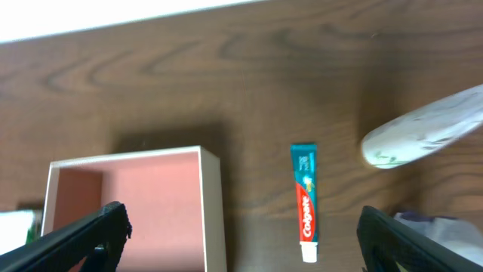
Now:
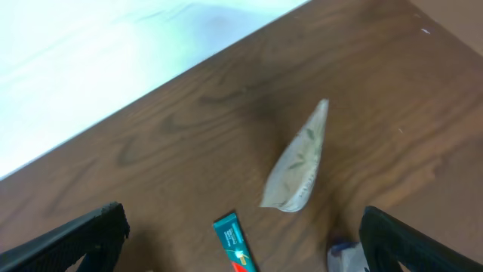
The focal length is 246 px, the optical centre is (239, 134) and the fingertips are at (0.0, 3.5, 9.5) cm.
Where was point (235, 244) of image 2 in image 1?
[307, 171]
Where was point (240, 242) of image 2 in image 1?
[312, 171]
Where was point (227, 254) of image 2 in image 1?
[295, 175]
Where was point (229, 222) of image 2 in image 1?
[308, 150]
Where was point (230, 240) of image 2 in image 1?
[302, 165]
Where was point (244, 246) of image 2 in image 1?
[314, 176]
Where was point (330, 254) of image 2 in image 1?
[398, 218]
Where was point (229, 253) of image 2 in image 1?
[297, 175]
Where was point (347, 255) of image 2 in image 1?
[442, 222]
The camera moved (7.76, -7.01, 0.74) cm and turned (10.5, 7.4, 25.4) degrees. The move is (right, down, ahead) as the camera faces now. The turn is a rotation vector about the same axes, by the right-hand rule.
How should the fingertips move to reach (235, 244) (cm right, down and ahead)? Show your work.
In image 1: (307, 171)
Lens distortion: small
Corrected for the turn = (307, 171) rotated by (-10.5, -7.4, -25.4) degrees = (295, 189)
Parallax in x = 295 - 235 = 60 px
Pixels from centre = 295 - 239 = 56 px
Depth = (focal length * move right - pixels from centre * move ahead) / parallax = (246 * 7.76 - 56 * 0.74) / 60 = (1908.96 - 41.44) / 60 = 1867.52 / 60 = 31.1 cm
Right of the camera = (x - centre x) * depth / focal length = (235 - 239) * 31.1 / 246 = -0.5 cm
Down from the camera = (y - centre y) * depth / focal length = (244 - 134) * 31.1 / 246 = 13.9 cm
From the fingertips = (right, down, depth) - fingertips = (-0.5, 13.9, 31.1) - (0.0, 3.5, 9.5) = (-0.5, 10.4, 21.6) cm
If I closed now, would that point be between the fingertips? no
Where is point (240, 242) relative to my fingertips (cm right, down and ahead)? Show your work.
In image 1: (312, 171)
Lens distortion: small
Corrected for the turn = (312, 171) rotated by (-10.5, -7.4, -25.4) degrees = (300, 187)
Parallax in x = 300 - 240 = 60 px
Pixels from centre = 300 - 239 = 61 px
Depth = (focal length * move right - pixels from centre * move ahead) / parallax = (246 * 7.76 - 61 * 0.74) / 60 = (1908.96 - 45.14) / 60 = 1863.82 / 60 = 31.1 cm
Right of the camera = (x - centre x) * depth / focal length = (240 - 239) * 31.1 / 246 = 0.1 cm
Down from the camera = (y - centre y) * depth / focal length = (242 - 134) * 31.1 / 246 = 13.7 cm
From the fingertips = (right, down, depth) - fingertips = (0.1, 13.7, 31.1) - (0.0, 3.5, 9.5) = (0.1, 10.2, 21.6) cm
If I closed now, would that point be between the fingertips? no
